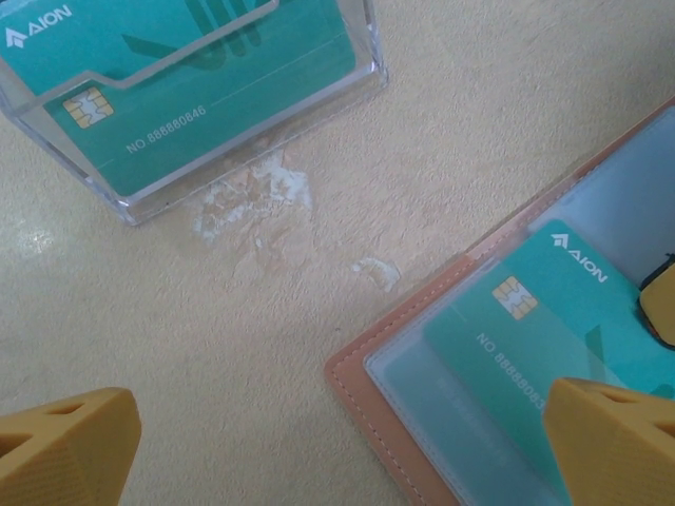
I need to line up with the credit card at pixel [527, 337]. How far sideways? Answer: right: 5.4 cm
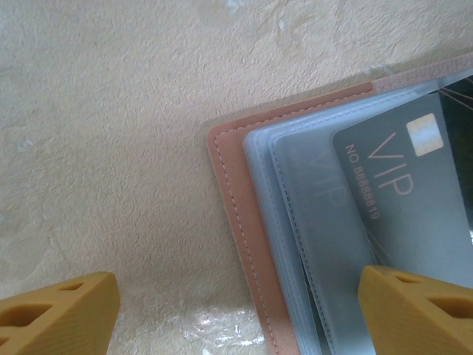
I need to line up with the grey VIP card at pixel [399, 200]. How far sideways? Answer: right: 5.2 cm
